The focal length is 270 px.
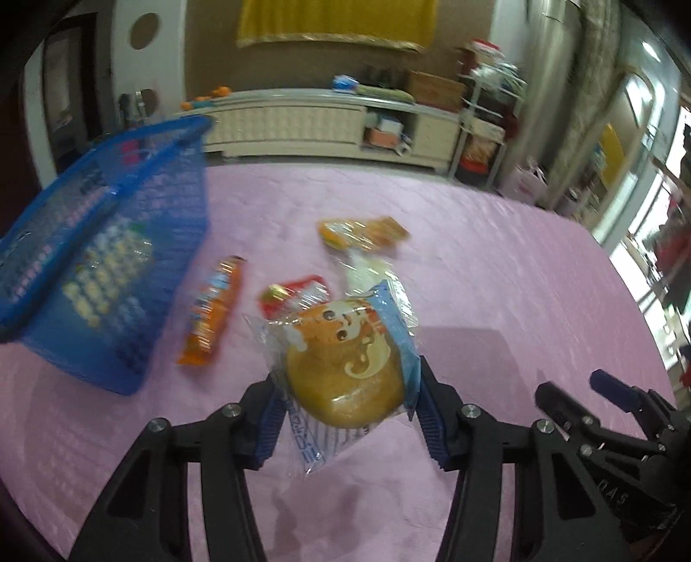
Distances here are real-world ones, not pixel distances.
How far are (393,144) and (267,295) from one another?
1.428 m

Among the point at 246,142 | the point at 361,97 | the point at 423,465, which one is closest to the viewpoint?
the point at 423,465

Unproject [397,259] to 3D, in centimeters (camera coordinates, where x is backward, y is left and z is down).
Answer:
(-25.9, -4.8, -3.0)

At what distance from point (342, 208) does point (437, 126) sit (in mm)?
1336

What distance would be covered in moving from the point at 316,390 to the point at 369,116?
1.523m

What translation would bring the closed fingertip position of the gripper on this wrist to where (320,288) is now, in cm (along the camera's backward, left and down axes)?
(-9.3, 2.3, -3.6)

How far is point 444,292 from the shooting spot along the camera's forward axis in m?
0.238

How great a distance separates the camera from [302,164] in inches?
51.32

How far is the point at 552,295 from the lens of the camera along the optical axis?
25.5cm

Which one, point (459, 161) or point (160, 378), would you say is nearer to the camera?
point (160, 378)

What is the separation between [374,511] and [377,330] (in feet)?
0.389

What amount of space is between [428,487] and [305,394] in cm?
11.8

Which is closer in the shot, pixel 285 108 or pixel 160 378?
pixel 160 378

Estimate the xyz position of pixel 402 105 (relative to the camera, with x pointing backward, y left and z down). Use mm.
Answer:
(-1135, -286, -975)

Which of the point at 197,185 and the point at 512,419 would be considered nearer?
the point at 512,419

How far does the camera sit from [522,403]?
16.6 cm

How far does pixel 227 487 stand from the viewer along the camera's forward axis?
0.043 m

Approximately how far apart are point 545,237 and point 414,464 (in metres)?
0.406

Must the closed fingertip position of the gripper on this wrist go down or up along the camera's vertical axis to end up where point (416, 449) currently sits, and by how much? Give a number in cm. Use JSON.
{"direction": "down", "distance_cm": 6.7}

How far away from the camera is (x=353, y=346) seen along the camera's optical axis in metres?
0.089

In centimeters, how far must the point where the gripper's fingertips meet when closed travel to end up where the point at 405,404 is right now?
4.5

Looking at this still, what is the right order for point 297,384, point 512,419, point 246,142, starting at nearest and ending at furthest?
point 297,384 < point 512,419 < point 246,142

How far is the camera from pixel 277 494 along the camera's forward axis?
117 millimetres

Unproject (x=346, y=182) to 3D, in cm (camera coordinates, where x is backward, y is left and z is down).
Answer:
(-35.5, 0.3, -15.2)

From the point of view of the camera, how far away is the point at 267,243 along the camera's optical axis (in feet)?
0.834

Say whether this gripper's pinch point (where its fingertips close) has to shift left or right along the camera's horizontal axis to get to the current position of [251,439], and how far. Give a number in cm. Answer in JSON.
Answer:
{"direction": "left", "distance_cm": 2.8}

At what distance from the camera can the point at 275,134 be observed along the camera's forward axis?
122.9cm
